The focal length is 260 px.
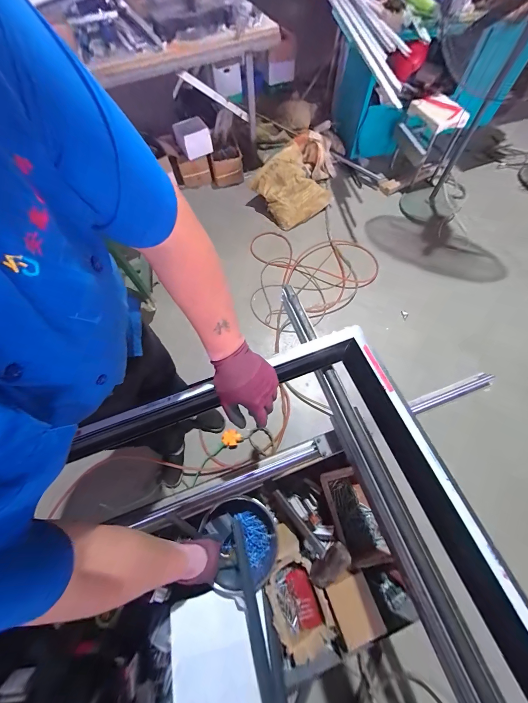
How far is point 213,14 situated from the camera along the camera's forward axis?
1684 mm

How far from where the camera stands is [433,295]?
179.9 cm

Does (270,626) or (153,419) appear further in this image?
(270,626)

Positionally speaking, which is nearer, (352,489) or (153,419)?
(153,419)

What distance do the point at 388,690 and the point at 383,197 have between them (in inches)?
121.24

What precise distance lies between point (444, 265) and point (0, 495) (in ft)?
7.927

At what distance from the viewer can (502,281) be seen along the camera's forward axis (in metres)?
1.730

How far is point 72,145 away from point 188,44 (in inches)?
95.41

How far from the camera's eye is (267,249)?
201.7cm

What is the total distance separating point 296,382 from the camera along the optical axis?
1.530m

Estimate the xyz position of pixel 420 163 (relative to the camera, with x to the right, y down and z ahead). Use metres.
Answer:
(1.323, -1.591, 2.153)

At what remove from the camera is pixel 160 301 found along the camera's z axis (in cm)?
178.5

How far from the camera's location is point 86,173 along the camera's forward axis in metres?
0.218

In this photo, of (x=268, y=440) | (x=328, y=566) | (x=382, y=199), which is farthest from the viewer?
(x=382, y=199)

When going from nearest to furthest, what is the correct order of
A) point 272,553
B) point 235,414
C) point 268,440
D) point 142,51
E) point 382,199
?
point 235,414 < point 272,553 < point 268,440 < point 142,51 < point 382,199

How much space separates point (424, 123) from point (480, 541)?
9.220 feet

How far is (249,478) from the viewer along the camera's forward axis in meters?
0.635

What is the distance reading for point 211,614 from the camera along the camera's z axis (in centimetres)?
88.3

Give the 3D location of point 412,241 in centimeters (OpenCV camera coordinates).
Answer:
(117.1, -87.3, 201.2)

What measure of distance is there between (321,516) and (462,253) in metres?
2.170

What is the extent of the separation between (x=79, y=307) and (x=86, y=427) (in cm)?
33.9

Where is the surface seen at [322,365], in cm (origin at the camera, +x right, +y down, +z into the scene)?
(13.6, 3.2, 59.1)
